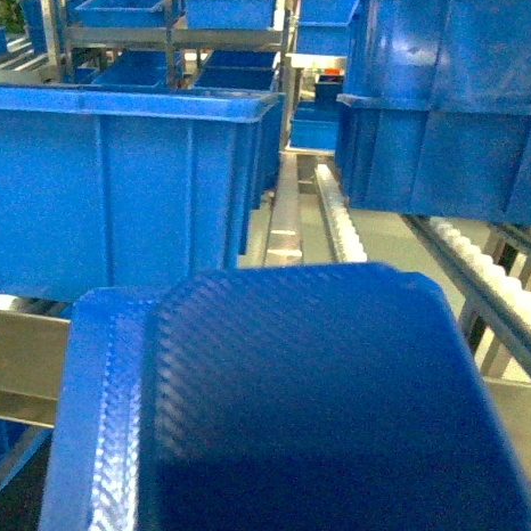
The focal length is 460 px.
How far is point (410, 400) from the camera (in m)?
0.06
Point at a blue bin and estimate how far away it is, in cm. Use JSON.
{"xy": [98, 214], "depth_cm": 34.6}
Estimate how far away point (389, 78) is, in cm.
64.3
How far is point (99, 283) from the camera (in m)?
0.37
